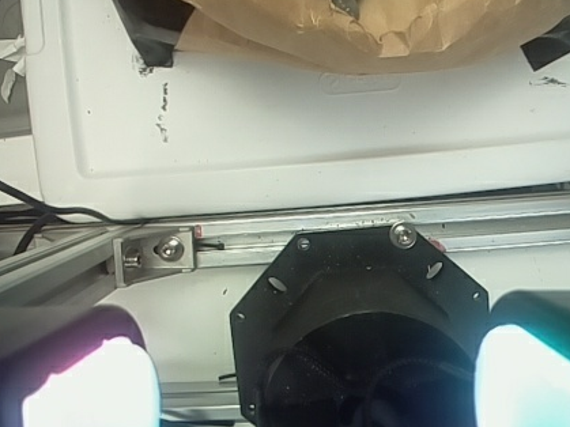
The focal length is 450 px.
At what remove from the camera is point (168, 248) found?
28.5cm

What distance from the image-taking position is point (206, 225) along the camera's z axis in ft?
0.932

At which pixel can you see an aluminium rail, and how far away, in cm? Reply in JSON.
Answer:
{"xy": [499, 218], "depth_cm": 27.0}

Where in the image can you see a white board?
(362, 131)

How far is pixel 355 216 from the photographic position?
276 millimetres

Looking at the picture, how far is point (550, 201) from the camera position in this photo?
265 mm
